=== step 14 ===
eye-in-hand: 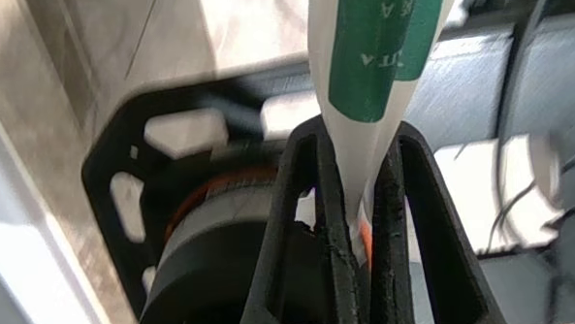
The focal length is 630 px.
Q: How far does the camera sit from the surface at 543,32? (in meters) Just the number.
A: 0.238
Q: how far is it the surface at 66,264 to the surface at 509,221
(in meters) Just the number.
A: 0.476
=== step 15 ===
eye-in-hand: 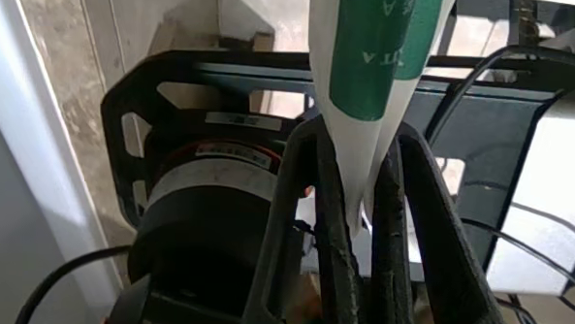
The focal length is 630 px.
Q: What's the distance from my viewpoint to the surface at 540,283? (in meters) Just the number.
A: 0.383
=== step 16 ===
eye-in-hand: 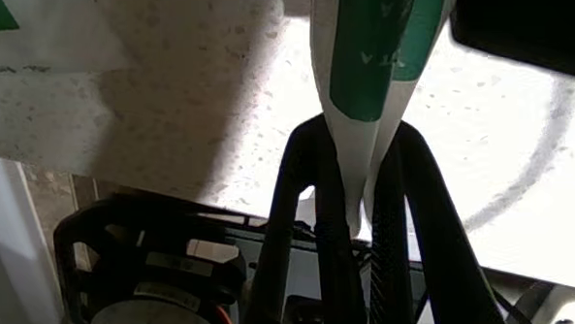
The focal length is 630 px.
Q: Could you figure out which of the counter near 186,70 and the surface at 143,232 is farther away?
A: surface at 143,232
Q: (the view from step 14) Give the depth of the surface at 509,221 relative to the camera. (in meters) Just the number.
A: 0.275
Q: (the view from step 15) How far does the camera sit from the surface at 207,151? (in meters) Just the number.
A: 0.328
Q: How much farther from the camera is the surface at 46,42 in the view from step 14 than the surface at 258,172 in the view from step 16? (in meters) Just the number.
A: 0.257
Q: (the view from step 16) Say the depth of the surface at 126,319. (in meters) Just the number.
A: 0.362
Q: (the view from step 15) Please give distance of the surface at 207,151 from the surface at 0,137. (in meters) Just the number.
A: 0.547
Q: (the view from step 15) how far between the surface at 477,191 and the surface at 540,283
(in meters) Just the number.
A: 0.081
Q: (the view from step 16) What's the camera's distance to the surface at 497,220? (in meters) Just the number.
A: 0.237
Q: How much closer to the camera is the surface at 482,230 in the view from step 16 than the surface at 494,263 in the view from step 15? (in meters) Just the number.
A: 0.133
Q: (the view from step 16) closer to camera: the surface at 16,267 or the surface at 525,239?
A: surface at 525,239
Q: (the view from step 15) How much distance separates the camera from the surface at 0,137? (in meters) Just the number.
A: 0.779
